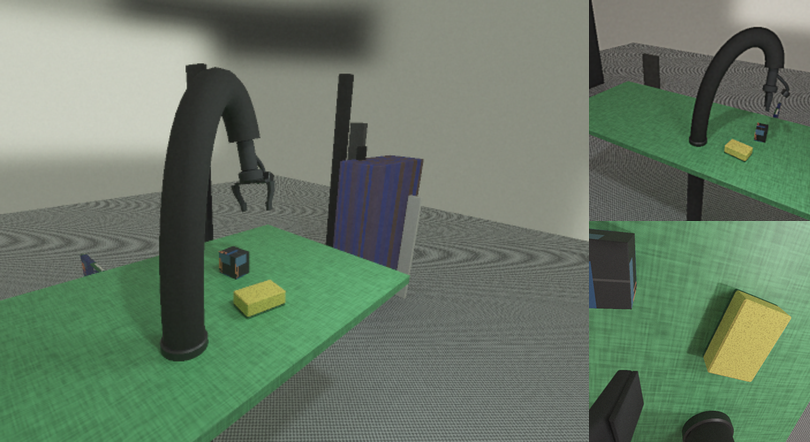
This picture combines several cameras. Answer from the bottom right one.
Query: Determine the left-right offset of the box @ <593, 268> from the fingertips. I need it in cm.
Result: Left by 10.4 cm
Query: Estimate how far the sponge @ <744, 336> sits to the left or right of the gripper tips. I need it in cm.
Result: Right by 2.9 cm
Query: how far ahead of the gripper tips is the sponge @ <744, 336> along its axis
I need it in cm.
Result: 17.6 cm
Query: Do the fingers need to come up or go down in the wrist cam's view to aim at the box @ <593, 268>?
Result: Up
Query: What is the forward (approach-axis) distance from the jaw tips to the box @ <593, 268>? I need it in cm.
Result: 11.8 cm
